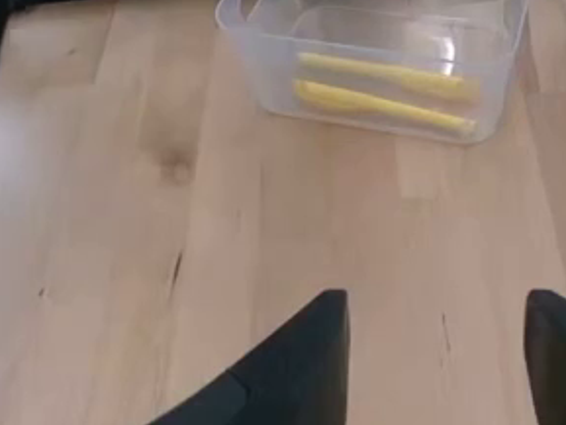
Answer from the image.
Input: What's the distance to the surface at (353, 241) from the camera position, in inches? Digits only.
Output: 15.8
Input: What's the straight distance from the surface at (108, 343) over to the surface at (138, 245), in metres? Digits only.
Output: 0.068
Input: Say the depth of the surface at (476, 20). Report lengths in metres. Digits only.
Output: 0.492
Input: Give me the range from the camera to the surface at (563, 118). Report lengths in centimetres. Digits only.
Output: 42.2
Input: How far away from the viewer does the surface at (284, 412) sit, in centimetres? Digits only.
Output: 6.7
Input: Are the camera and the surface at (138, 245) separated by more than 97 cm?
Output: no
